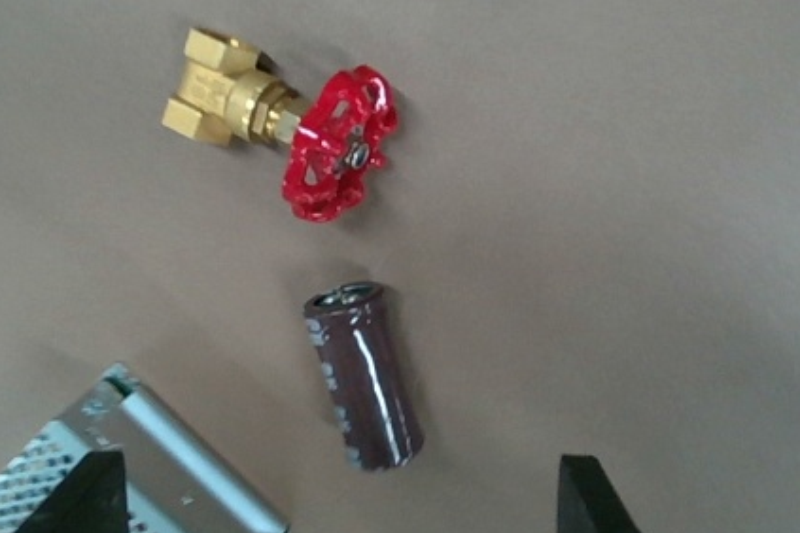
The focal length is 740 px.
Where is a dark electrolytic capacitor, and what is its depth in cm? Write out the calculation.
Location: (347, 318)
Edges: (340, 288), (387, 467)
Size in the image = sqrt((387 - 340)**2 + (467 - 288)**2) = 185 px
Physical size ~ 6.5 cm
Depth = focal length * physical size / size in the image = 740 * 6.5 / 185 = 26.0 cm
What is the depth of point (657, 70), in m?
0.242
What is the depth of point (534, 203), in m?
0.257
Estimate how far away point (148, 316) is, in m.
0.287
